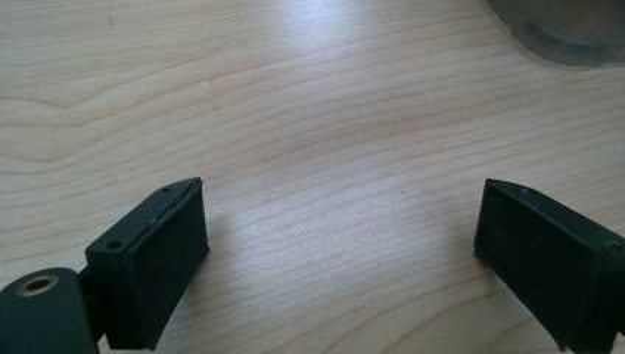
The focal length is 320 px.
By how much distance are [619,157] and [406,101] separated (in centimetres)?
7.8

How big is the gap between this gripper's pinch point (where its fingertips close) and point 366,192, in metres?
0.010

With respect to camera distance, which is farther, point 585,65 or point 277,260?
point 585,65

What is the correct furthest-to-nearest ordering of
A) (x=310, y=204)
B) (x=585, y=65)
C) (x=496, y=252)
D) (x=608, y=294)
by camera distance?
1. (x=585, y=65)
2. (x=310, y=204)
3. (x=496, y=252)
4. (x=608, y=294)

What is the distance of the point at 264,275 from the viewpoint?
0.096 metres

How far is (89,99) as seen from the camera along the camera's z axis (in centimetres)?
12.7

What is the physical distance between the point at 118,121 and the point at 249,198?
0.062 meters

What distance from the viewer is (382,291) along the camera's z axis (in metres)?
0.094

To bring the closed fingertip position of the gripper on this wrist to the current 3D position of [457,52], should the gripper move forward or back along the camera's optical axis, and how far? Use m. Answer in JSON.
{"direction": "forward", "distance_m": 0.026}

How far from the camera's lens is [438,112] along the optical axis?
0.124 m

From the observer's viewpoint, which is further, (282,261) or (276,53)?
(276,53)

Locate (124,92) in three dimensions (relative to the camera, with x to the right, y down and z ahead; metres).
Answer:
(-0.076, -0.035, 0.129)

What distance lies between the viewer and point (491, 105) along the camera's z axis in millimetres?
126

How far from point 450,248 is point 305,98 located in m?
0.076

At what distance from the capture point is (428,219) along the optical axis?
0.341ft

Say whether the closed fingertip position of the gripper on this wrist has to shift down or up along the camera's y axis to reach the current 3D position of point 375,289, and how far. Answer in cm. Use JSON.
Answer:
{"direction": "down", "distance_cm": 2.6}

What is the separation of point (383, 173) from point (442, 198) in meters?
0.021

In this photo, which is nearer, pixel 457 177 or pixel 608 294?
pixel 608 294

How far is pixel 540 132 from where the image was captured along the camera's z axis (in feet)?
0.393

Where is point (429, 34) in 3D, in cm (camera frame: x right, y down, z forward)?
(5.3, -6.5, 14.4)

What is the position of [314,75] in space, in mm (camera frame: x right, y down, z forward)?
(1, -42, 133)

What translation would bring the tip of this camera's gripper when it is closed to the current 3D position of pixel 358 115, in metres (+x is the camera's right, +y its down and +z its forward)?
(0.008, -0.031, 0.010)

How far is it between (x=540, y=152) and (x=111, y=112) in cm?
16.3

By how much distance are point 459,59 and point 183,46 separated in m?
0.121

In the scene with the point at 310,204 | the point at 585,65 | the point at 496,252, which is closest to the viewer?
the point at 496,252

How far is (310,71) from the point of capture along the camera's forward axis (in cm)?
13.4

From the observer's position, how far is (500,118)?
0.403 feet
